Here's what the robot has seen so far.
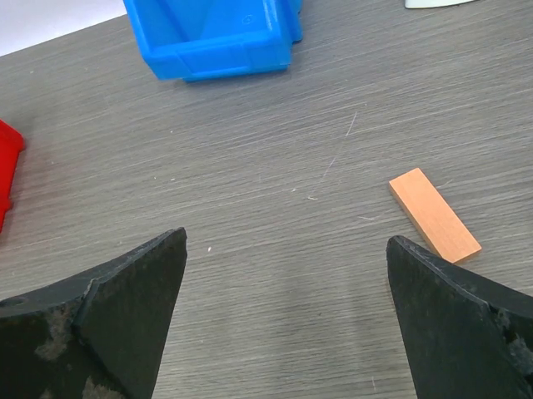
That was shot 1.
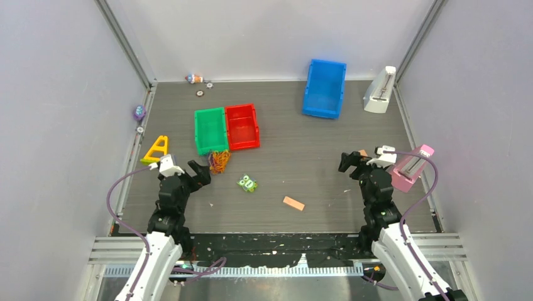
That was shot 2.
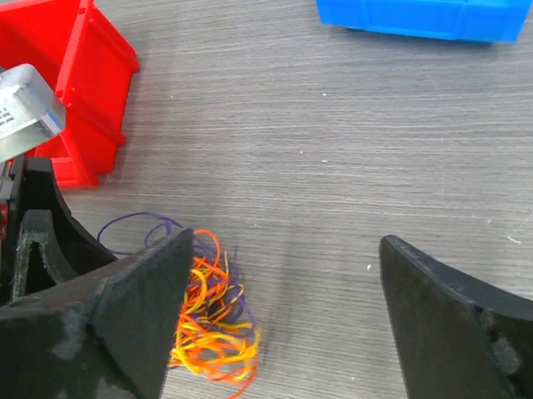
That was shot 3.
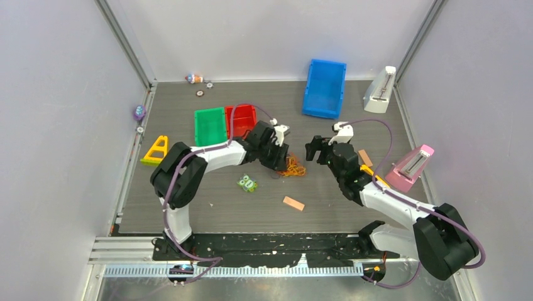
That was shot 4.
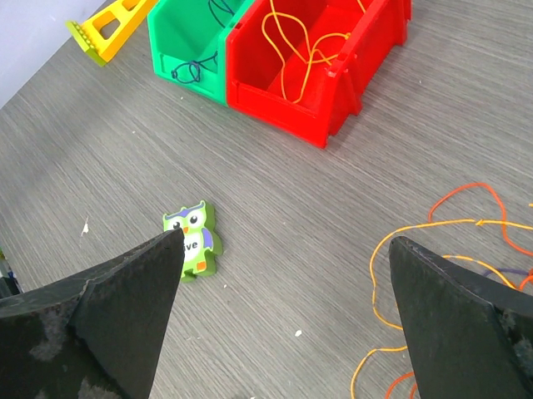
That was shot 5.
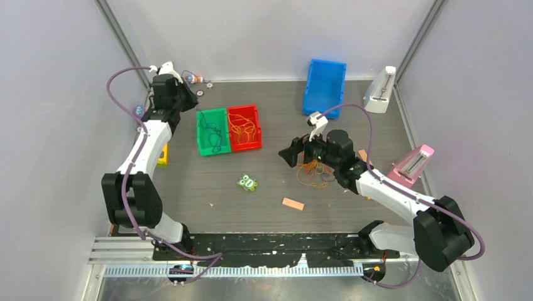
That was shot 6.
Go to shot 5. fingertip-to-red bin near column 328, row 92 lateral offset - Right 3 centimeters.
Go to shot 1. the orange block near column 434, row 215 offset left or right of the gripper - Right 10 centimeters.
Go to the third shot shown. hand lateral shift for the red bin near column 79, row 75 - Left 18 centimeters.
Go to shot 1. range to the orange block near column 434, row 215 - 25 centimeters.
